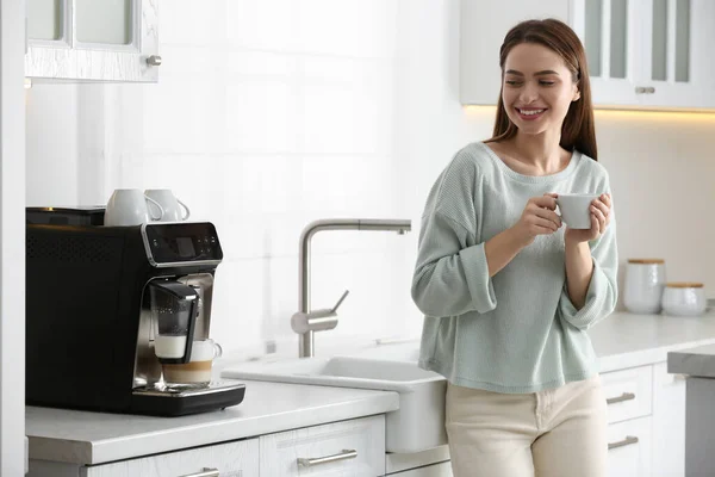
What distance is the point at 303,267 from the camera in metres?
4.20

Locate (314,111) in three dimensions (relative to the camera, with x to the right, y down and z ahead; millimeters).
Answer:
(-109, -318, 4428)

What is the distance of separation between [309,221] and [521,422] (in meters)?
1.33

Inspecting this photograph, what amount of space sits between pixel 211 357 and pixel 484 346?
0.52 meters

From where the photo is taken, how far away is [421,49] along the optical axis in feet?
16.0

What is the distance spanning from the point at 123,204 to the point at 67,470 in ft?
1.86

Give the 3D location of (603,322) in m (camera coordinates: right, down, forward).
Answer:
(0.74, 0.25, 5.28)

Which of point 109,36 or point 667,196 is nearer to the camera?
point 109,36

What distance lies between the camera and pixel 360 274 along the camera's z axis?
4.66 metres

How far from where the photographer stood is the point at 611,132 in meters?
5.84

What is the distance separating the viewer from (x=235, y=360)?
4122mm

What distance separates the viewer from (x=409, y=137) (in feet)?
15.8

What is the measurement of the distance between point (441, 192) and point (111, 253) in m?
0.63

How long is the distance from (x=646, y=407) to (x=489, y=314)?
4.01 ft

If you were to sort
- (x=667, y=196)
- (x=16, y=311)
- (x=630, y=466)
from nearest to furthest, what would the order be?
(x=16, y=311) → (x=630, y=466) → (x=667, y=196)

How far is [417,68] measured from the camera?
15.9 ft

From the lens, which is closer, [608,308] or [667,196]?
[608,308]

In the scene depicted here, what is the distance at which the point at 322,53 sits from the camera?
444cm

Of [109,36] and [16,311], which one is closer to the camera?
[16,311]

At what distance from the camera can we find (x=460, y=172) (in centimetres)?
323

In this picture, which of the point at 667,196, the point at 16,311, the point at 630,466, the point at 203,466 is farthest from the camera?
the point at 667,196

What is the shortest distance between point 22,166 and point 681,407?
2629 millimetres

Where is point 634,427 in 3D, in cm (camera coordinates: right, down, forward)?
(68, 46, 432)
